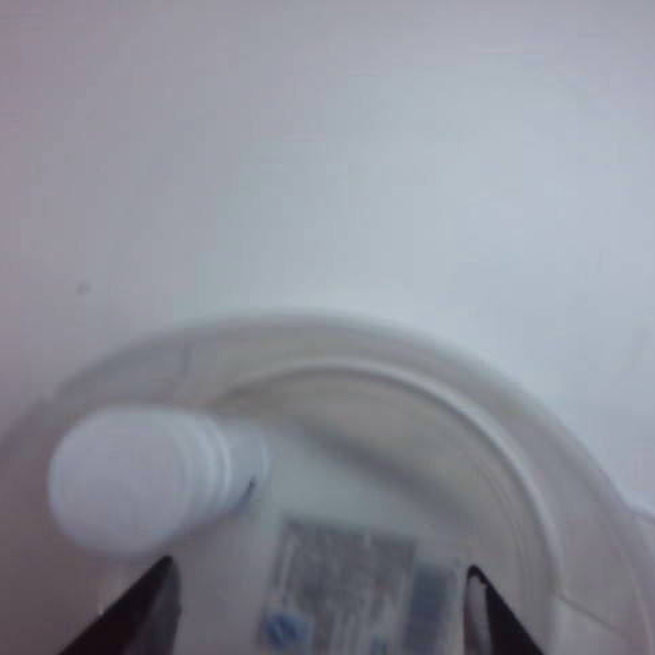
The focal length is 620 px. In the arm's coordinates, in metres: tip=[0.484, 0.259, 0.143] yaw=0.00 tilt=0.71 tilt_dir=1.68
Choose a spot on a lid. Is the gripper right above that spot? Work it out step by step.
Lid: at (416, 470)
Where the gripper would land: (379, 498)
Gap right in the picture ≈ 0.011 m
Gap up in the picture ≈ 0.008 m
Picture right, in the arm's axes = (cos(yaw), sin(yaw)) = (cos(0.00), sin(0.00)) = (1.000, 0.000)
Picture up, in the arm's axes = (-sin(yaw), cos(yaw)) = (0.000, 1.000)
Move = gap right · picture right + gap up · picture up = 0.011 · (1.000, 0.000) + 0.008 · (0.000, 1.000) = (0.011, 0.008) m
New position = tip + move = (0.484, 0.259) + (0.011, 0.008) = (0.495, 0.267) m
Length of the move = √(0.011² + 0.008²) = 0.014 m
Lined up (within 0.02 m)? 0.014 < 0.02, so yes
